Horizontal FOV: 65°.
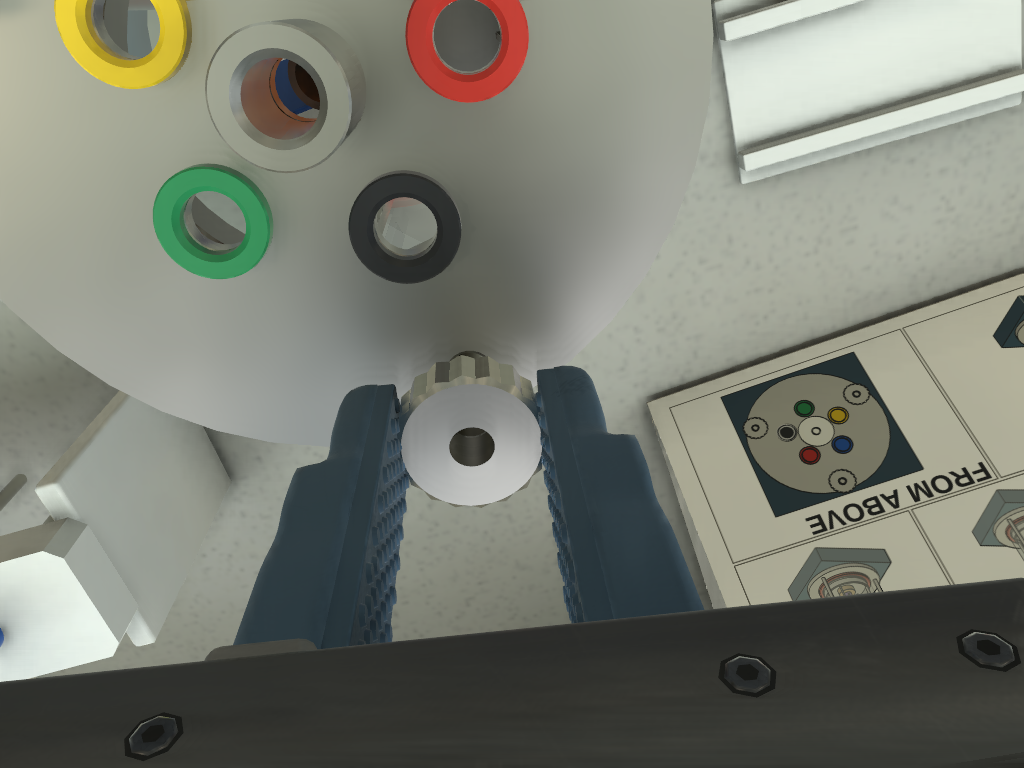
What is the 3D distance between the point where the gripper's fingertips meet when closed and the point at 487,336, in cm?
2.5

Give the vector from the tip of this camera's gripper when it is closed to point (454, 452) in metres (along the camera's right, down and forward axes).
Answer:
(-0.003, 0.006, -0.005)

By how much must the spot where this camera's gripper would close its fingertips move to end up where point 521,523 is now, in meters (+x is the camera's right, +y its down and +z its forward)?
(0.014, 0.071, 0.288)

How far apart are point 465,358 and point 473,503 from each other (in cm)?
2.9

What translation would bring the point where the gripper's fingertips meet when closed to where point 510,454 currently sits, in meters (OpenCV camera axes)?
(0.008, 0.006, -0.007)

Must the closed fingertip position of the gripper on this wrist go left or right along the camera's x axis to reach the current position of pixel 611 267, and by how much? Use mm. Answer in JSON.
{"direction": "right", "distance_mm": 30}

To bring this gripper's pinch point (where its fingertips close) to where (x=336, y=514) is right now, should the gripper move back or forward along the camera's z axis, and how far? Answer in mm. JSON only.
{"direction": "back", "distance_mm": 46}

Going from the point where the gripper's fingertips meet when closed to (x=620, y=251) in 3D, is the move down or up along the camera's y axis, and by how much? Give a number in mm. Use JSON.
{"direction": "up", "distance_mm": 36}

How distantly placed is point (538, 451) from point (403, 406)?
0.027m

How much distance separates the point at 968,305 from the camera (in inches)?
15.65

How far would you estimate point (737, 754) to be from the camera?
62 millimetres

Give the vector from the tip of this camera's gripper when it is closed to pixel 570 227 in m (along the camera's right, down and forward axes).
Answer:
(0.021, -0.040, 0.008)

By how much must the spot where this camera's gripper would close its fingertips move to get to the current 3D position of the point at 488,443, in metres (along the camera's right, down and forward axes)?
(0.004, 0.005, -0.002)

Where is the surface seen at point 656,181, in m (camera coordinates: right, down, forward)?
(0.030, -0.042, 0.168)

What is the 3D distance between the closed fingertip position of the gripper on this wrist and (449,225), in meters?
0.040

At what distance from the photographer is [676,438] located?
15.85 inches

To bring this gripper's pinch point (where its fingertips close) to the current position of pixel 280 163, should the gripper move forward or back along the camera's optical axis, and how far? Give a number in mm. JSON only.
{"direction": "back", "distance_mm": 24}

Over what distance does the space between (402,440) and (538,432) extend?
26 mm

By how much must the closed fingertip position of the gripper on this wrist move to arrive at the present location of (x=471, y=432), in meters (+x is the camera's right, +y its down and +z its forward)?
(0.000, 0.003, 0.005)

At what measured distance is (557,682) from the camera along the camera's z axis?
0.070 metres
